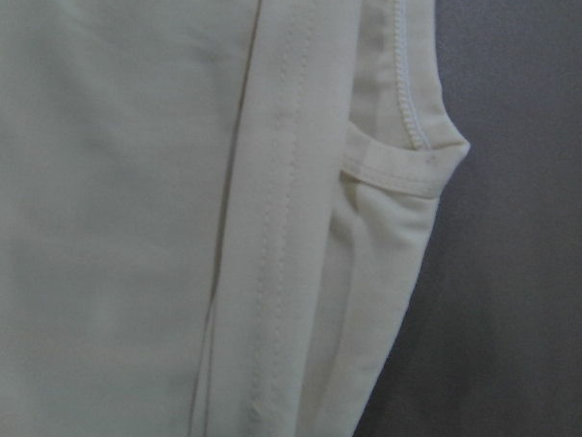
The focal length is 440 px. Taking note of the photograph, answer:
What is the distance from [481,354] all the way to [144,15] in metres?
0.172

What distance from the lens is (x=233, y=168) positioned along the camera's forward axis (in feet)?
0.511

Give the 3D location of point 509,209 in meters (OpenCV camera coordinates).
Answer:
(0.082, -0.003, 0.166)

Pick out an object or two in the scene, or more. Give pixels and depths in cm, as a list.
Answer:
- pale cream-yellow cloth shirt [110,218]: 15.2 cm

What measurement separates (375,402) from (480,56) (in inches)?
5.35

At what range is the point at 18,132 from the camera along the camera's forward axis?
152mm

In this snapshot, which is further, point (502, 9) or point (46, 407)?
point (502, 9)

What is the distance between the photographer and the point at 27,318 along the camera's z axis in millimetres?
146

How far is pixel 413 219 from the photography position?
157 millimetres

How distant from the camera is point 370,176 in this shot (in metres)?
0.159

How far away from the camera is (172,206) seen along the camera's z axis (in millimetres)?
154

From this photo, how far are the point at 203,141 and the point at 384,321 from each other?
89mm

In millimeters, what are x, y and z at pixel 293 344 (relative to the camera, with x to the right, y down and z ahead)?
(1, 41, 146)

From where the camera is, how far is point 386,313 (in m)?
0.151

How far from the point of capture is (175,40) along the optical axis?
0.530ft

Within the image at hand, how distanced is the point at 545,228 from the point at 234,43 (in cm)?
13.5

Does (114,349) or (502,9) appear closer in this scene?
(114,349)
